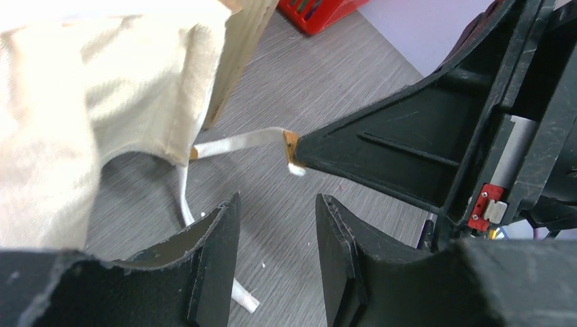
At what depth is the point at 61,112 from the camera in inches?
3.61

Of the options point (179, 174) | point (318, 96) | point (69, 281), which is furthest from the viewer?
point (318, 96)

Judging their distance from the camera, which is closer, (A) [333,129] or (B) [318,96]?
(A) [333,129]

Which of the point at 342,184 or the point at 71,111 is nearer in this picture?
the point at 71,111

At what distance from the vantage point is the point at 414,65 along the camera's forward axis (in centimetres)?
60.5

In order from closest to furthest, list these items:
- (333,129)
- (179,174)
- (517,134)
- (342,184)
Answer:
(517,134) → (333,129) → (179,174) → (342,184)

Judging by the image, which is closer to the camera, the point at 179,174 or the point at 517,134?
the point at 517,134

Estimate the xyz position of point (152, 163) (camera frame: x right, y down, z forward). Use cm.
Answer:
(-10.8, -0.1, 23.2)

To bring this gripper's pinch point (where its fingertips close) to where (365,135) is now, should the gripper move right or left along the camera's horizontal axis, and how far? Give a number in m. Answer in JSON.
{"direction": "right", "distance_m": 0.042}

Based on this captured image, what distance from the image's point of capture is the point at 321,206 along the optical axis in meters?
0.134

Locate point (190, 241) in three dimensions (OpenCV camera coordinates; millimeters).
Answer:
(-29, 23, 86)

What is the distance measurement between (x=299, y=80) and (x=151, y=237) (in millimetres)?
256

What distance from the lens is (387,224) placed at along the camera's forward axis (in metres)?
0.327

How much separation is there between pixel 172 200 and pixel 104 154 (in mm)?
76

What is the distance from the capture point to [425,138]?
141 millimetres

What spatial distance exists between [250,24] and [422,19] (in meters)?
0.500

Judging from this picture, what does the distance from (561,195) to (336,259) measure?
112 millimetres

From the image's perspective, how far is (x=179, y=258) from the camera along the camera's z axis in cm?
6.9

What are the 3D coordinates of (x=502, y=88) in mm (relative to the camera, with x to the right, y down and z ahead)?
(89, -31, 120)

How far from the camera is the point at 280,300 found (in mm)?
229

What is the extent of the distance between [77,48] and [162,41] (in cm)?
3.3

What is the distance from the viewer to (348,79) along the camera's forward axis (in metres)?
0.432

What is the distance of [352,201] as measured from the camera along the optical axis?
0.319m

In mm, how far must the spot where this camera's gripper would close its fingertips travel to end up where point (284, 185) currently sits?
135

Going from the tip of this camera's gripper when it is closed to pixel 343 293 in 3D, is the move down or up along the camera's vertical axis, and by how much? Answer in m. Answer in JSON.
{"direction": "down", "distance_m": 0.021}

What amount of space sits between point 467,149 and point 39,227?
159 millimetres

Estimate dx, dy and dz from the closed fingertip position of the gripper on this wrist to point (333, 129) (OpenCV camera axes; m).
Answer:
(0.026, -0.036, 0.003)
